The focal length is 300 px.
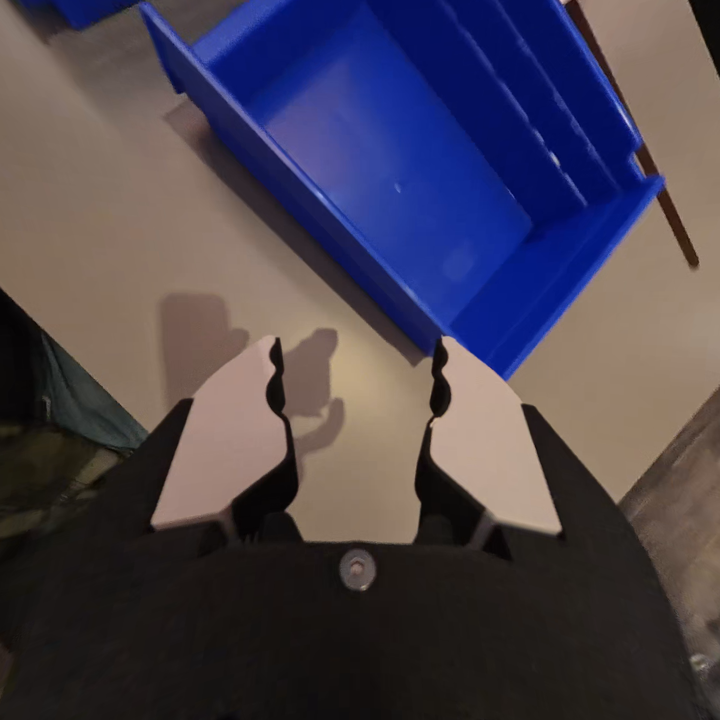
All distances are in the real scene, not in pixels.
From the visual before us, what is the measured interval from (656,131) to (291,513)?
590 millimetres

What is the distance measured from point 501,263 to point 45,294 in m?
0.392

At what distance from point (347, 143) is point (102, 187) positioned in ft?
0.649

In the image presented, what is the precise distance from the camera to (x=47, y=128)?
0.216 meters

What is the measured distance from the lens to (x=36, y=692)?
0.040 metres

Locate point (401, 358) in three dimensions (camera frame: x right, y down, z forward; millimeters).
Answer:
(40, -1, 293)

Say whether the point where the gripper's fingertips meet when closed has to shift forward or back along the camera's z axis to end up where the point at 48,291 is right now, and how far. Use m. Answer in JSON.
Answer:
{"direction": "forward", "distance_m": 0.077}

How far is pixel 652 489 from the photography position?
1427 mm

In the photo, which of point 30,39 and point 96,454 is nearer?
point 30,39

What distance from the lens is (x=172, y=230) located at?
239 mm

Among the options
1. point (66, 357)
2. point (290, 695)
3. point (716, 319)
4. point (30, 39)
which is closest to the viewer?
point (290, 695)

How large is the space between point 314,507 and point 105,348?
0.216 meters

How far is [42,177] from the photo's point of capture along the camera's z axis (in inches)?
8.53

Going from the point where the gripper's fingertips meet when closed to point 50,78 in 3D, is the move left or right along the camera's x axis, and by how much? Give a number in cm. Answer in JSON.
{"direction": "left", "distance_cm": 22.0}

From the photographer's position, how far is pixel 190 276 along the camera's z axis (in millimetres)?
244

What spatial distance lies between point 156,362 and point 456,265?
0.283m

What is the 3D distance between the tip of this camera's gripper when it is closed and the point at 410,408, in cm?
17.1

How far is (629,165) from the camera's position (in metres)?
0.235

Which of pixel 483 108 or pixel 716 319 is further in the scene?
pixel 716 319

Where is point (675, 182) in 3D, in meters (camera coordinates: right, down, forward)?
(0.388, -0.218, 0.371)

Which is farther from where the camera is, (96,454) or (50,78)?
(96,454)

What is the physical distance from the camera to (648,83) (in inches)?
13.92

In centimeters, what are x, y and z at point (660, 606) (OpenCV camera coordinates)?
(4.9, 4.0, 4.9)

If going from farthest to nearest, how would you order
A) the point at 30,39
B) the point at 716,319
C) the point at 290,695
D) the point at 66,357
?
the point at 716,319
the point at 66,357
the point at 30,39
the point at 290,695

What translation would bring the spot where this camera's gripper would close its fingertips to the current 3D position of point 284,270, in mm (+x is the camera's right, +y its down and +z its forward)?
(-66, -68, 118)

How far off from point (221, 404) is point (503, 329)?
21.9 centimetres

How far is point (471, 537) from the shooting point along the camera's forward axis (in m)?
0.066
